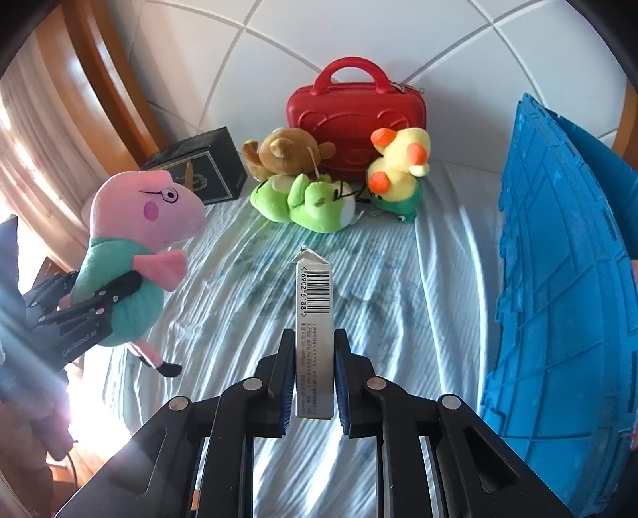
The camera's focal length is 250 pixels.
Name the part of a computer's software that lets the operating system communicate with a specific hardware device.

A device driver

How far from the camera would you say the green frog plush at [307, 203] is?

approximately 41.3 cm

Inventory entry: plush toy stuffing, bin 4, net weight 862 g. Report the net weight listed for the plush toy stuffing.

The listed net weight is 862 g.

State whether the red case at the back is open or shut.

Shut

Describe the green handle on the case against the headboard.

The handle on that case is red, not green.

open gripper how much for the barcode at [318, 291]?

approximately 1.1 cm

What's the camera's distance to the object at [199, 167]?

approximately 51.0 cm

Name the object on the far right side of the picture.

A blue plastic basket

